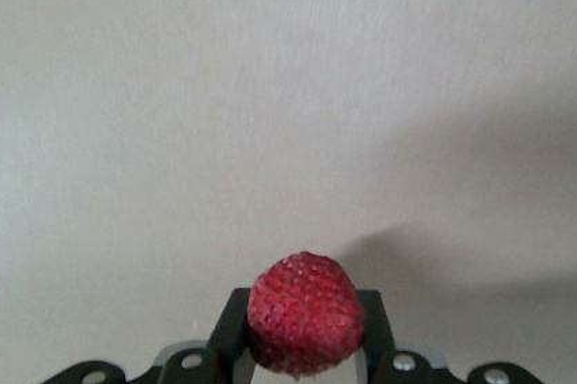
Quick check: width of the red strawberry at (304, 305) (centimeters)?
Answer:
Approx. 2.9 centimeters
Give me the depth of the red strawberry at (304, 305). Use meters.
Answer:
Approx. 0.133 meters
